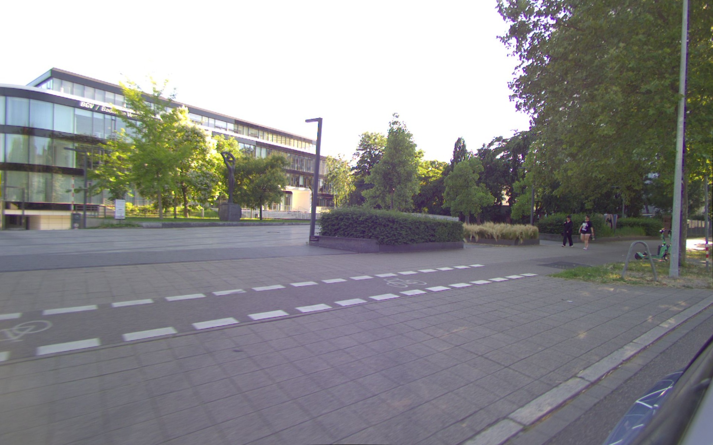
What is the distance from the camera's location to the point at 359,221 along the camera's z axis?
12806 mm

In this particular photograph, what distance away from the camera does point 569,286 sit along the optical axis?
749 cm

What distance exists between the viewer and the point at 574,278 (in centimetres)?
841

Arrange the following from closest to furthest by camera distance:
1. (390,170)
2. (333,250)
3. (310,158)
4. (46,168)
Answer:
(333,250) → (390,170) → (46,168) → (310,158)

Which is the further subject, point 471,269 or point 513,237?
point 513,237

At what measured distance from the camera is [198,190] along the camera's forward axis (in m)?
33.2

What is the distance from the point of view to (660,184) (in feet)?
143

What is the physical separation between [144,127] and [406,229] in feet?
55.6

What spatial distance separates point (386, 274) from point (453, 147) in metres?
45.9

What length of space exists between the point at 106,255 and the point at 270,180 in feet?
63.9

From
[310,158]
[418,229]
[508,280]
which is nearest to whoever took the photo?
[508,280]

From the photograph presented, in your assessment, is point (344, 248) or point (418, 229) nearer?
point (344, 248)

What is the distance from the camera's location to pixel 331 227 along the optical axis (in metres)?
13.5

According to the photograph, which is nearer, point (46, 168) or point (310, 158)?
point (46, 168)

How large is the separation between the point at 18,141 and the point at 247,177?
28.8m

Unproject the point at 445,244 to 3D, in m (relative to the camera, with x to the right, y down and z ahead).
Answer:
(3.69, 0.99, 14.54)

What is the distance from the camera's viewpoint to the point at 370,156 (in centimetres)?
5771

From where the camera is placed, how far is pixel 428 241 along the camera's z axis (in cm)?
1398

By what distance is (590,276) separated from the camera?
28.2ft

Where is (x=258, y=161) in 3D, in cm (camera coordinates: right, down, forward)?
(-737, -429, 2910)

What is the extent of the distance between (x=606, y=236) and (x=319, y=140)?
71.4 feet

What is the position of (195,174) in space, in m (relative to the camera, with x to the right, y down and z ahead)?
(-12.10, -3.27, 28.47)

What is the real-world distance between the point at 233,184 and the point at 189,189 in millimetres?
6793
